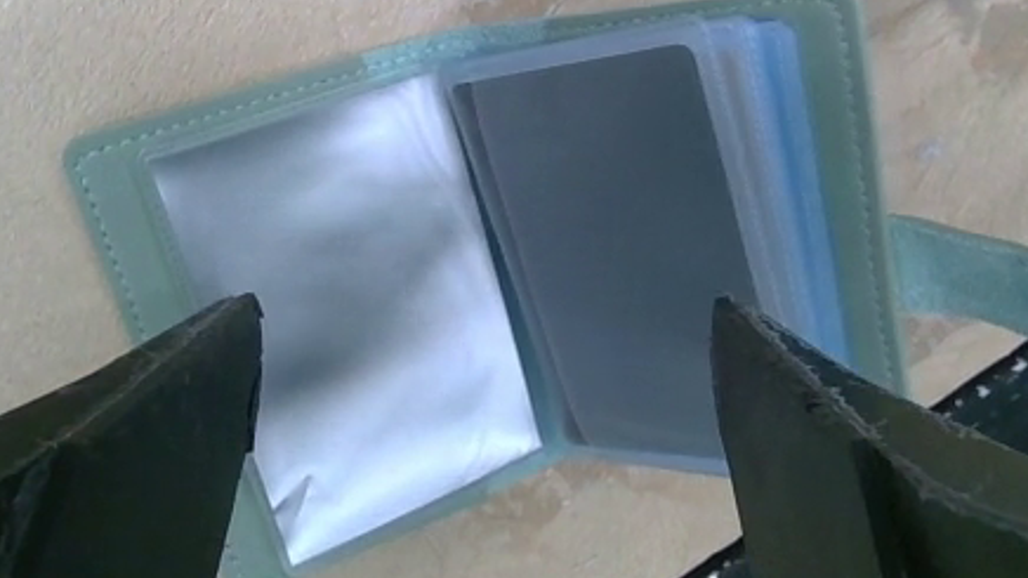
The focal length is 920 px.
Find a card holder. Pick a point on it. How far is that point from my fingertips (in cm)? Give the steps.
Where the fingertips would meet: pixel (483, 317), depth ≈ 14.8 cm
Card holder: pixel (130, 211), depth ≈ 17.5 cm
Forward = object depth - fingertip depth = 17.5 - 14.8 = 2.7 cm
Right of the fingertips ≈ -6.9 cm
Down from the fingertips ≈ -1.6 cm
Total distance = √(forward² + right² + down²) = √(2.7² + (-6.9)² + (-1.6)²) = 7.6 cm
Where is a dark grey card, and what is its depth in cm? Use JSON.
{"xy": [614, 253], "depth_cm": 17.2}
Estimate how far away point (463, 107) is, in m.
0.185
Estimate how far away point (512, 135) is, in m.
0.177
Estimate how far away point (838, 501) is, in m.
0.089
